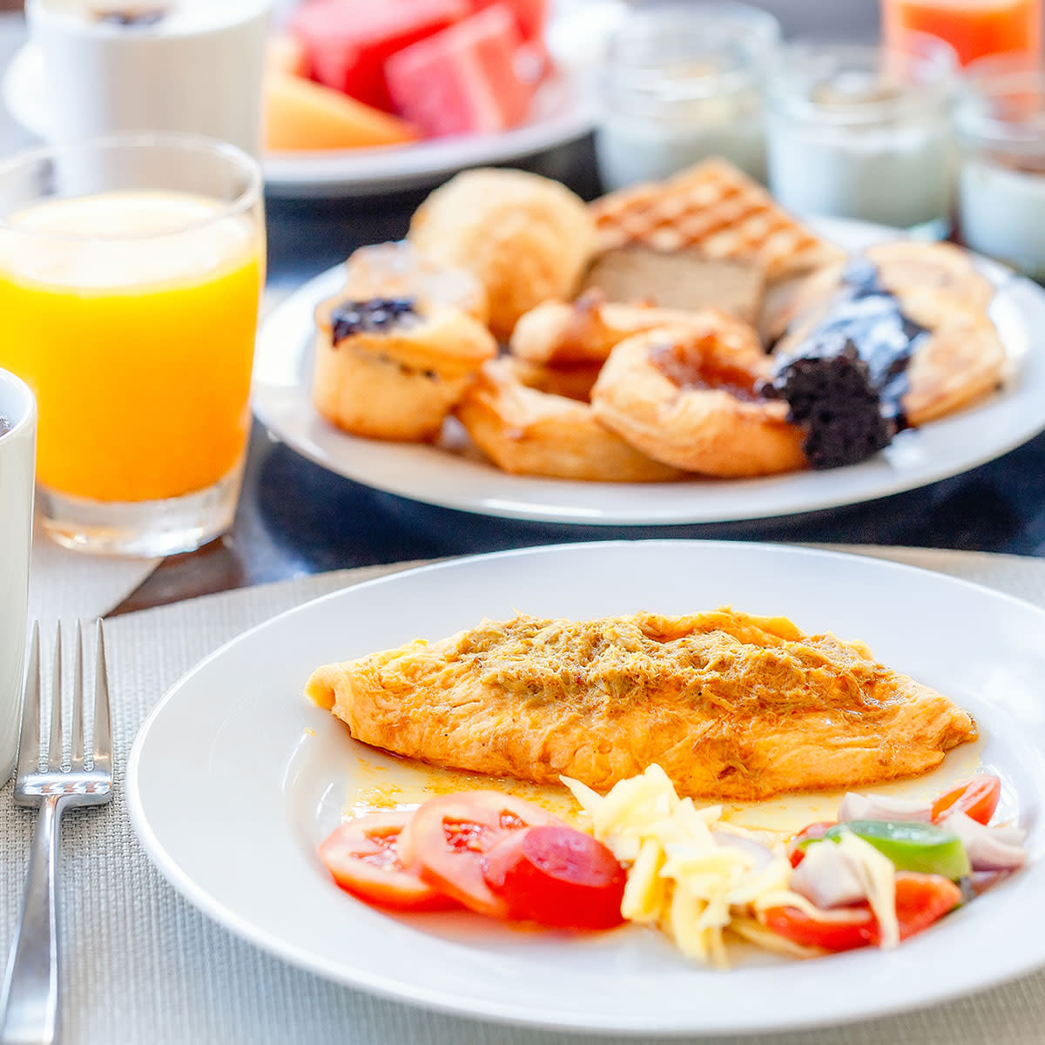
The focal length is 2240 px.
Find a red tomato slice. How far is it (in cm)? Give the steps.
Position in the image: (860, 916)
Endpoints: (774, 931), (960, 893)
Size in the image = sqrt((960 - 774)^2 + (931 - 893)^2) = 190 px
True size ≈ 4.2 cm
Distance = focal length * true size / size in the image = 2240 * 4.2 / 190 = 49.5 cm
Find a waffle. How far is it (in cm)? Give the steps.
Position in the image: (711, 221)
Endpoints: (595, 200), (841, 251)
Size in the image = sqrt((841 - 595)^2 + (251 - 200)^2) = 251 px
True size ≈ 9.9 cm
Distance = focal length * true size / size in the image = 2240 * 9.9 / 251 = 88.4 cm
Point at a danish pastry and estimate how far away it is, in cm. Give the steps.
Position in the image: (548, 434)
Endpoints: (464, 398), (677, 477)
Size in the image = sqrt((677 - 464)^2 + (477 - 398)^2) = 227 px
True size ≈ 7.2 cm
Distance = focal length * true size / size in the image = 2240 * 7.2 / 227 = 71.0 cm
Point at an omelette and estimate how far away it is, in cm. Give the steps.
Position in the image: (646, 706)
Endpoints: (306, 691), (970, 717)
Size in the image = sqrt((970 - 306)^2 + (717 - 691)^2) = 665 px
True size ≈ 16.9 cm
Distance = focal length * true size / size in the image = 2240 * 16.9 / 665 = 56.9 cm
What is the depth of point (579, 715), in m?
0.57
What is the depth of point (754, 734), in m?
0.56
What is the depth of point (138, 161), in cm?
71.8
